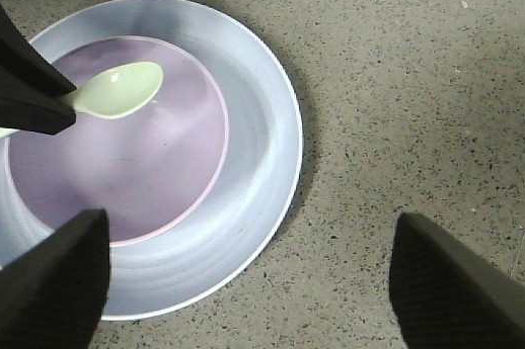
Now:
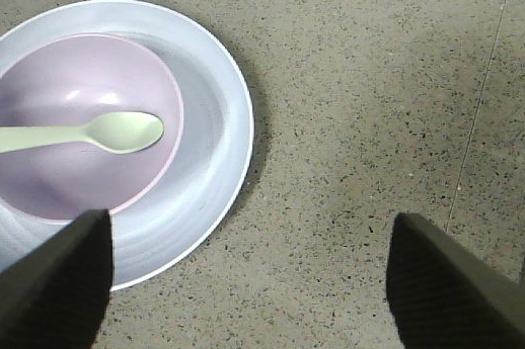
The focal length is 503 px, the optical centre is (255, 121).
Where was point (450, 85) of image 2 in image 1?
[523, 111]
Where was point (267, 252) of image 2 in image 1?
[308, 284]
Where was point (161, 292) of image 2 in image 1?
[194, 319]
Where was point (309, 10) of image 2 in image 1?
[368, 17]
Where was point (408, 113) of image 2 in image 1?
[475, 140]
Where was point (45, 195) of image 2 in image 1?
[77, 207]
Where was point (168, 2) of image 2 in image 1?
[216, 1]
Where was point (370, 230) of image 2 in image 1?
hidden
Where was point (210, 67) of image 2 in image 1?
[258, 76]
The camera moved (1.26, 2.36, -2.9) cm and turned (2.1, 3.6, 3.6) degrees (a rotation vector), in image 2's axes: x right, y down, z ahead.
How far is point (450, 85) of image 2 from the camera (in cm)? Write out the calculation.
Same point in image 1: (523, 111)
Lens distortion: small
With the camera's turn undone = (523, 111) rotated by (-2.1, -3.6, -3.6) degrees = (483, 114)
Parallax in x = 483 - 450 = 33 px
Pixels from centre = 483 - 255 = 228 px
Depth = (focal length × move right - pixels from centre × move ahead) / parallax = (503 × 1.26 - 228 × (-2.9)) / 33 = (633.78 - (-661.2)) / 33 = 1294.98 / 33 = 39.2 cm
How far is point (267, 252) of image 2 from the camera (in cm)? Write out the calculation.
Same point in image 1: (308, 284)
Lens distortion: small
With the camera's turn undone = (308, 284) rotated by (-2.1, -3.6, -3.6) degrees = (287, 301)
Parallax in y = 301 - 252 = 49 px
Pixels from centre = 301 - 121 = 180 px
Depth = (focal length × move down - pixels from centre × move ahead) / parallax = (503 × 2.36 - 180 × (-2.9)) / 49 = (1187.08 - (-522)) / 49 = 1709.08 / 49 = 34.9 cm
